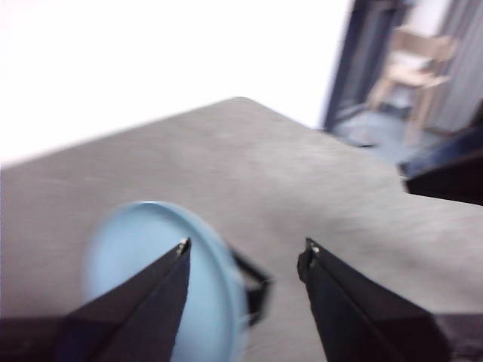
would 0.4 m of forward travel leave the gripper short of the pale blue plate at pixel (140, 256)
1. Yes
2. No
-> 2. No
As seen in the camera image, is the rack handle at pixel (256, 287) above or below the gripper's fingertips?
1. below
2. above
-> 1. below
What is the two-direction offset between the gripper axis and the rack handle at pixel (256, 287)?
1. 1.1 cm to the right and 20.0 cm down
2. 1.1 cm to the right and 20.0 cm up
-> 1. 1.1 cm to the right and 20.0 cm down
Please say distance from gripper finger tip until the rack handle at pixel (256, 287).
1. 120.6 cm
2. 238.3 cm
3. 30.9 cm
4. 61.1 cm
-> 3. 30.9 cm
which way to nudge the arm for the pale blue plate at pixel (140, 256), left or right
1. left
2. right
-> 1. left
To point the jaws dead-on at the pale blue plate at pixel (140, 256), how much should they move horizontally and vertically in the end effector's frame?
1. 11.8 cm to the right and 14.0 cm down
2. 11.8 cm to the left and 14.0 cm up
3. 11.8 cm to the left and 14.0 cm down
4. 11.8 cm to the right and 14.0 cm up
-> 3. 11.8 cm to the left and 14.0 cm down
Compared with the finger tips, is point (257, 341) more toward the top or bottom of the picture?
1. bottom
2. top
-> 1. bottom
